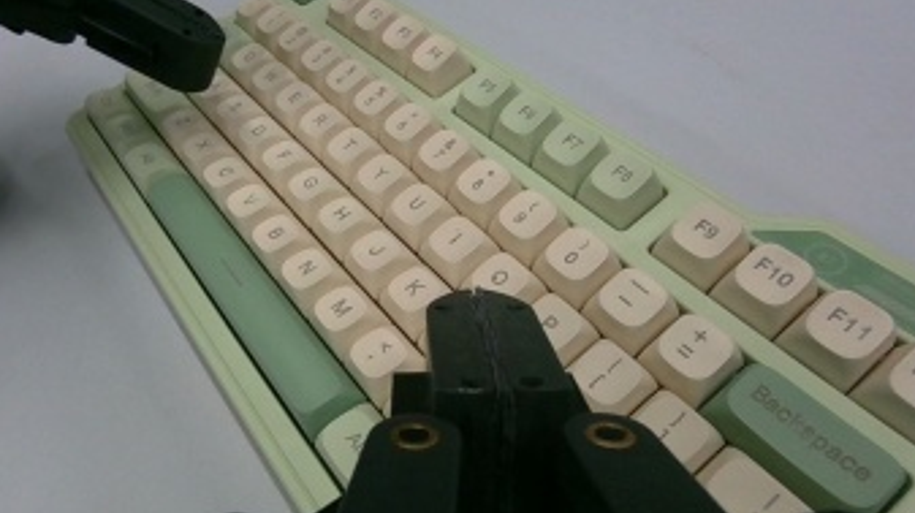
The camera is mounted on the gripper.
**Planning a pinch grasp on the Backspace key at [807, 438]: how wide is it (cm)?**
1.7 centimeters

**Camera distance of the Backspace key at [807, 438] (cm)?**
12.2 centimeters

